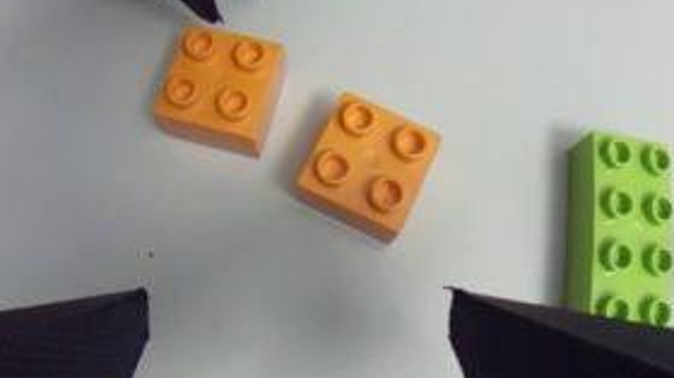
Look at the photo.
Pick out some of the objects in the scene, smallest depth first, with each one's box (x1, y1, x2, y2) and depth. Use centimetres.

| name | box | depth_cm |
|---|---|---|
| lime green toy brick | [563, 132, 674, 325] | 14.1 |
| orange toy brick | [296, 91, 441, 241] | 15.0 |
| orange toy brick | [154, 26, 284, 156] | 15.7 |

